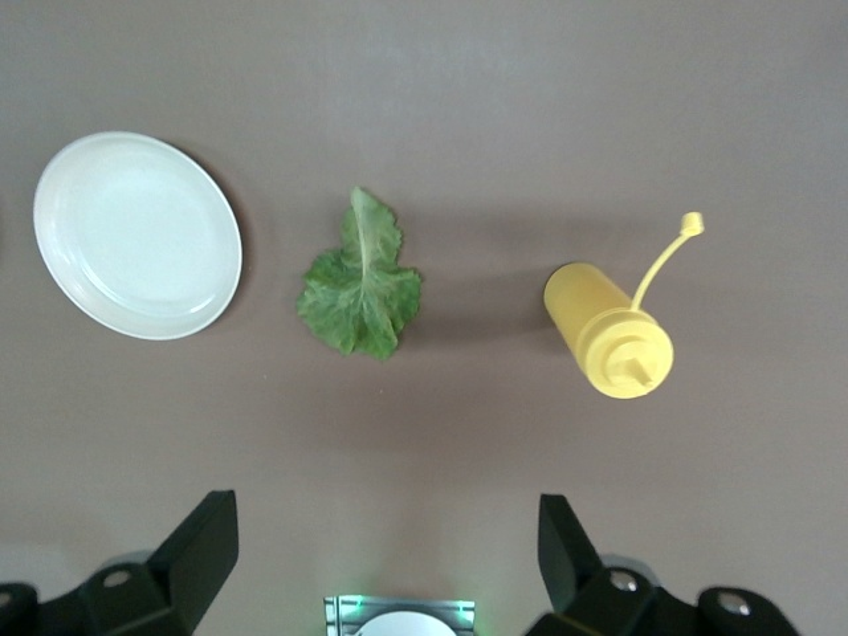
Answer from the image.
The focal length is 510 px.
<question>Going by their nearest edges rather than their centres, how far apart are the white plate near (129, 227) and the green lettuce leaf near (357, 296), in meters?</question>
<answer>0.060</answer>
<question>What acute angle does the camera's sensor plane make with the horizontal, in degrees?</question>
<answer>19</answer>
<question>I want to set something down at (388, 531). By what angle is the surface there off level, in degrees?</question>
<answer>0</answer>
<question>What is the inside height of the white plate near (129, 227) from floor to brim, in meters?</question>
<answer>0.015</answer>
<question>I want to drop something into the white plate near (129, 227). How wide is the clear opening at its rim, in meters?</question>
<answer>0.187</answer>
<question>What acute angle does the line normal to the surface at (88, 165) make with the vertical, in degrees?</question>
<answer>15</answer>
